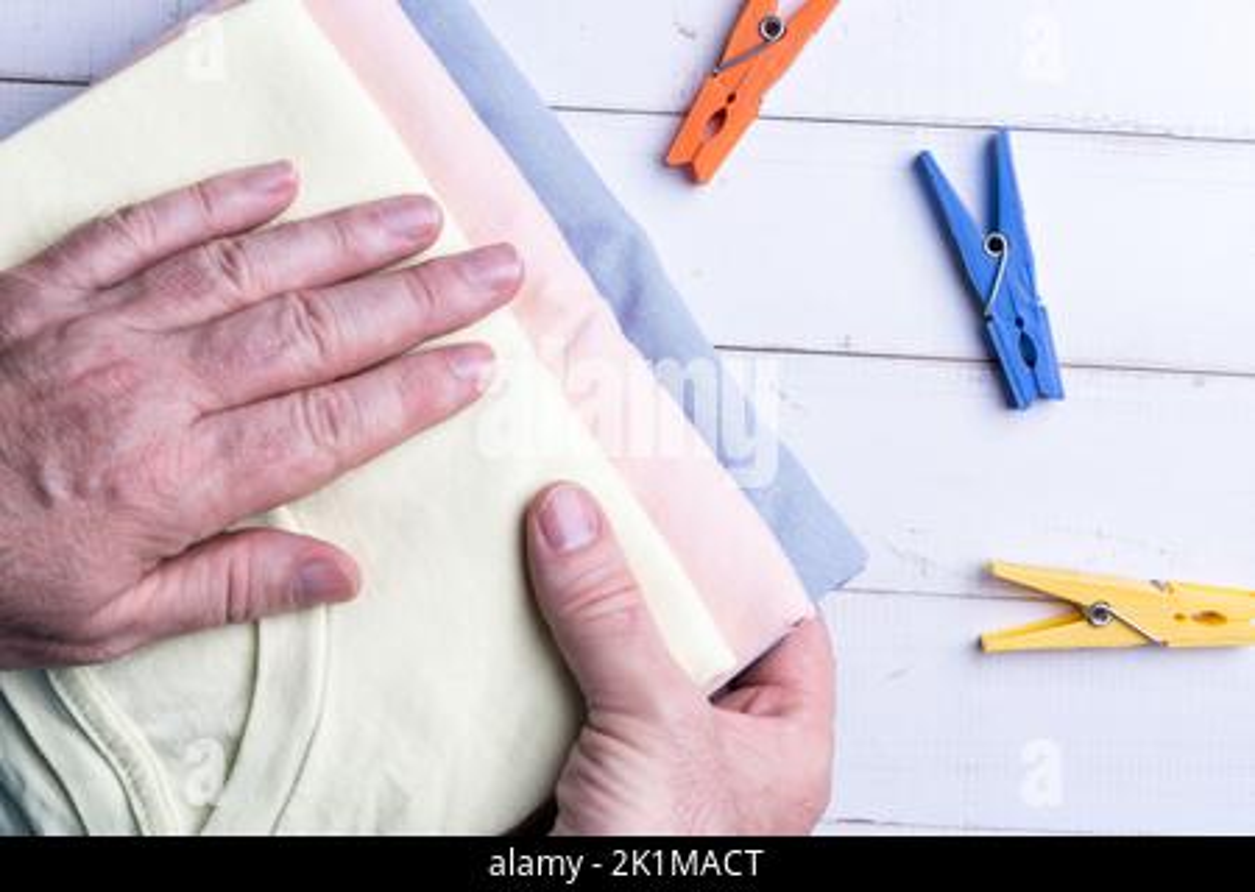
Operator: Please tell me how long the blue clothespin at pixel (1002, 280) is. Use centimeters. Just the number.
Robot: 7.1
Operator: What's the distance from my viewpoint to the blue clothespin at pixel (1002, 280) in centimeters? Just the number.
Robot: 58.2
